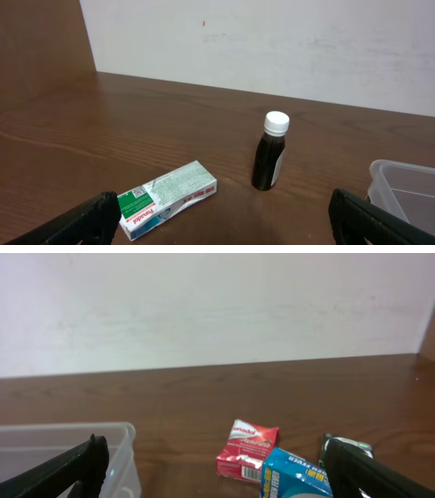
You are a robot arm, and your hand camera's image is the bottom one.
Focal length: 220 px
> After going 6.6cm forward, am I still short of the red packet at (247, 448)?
Yes.
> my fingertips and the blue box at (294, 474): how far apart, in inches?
4.5in.
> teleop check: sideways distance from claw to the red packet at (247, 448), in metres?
Right by 0.042m.
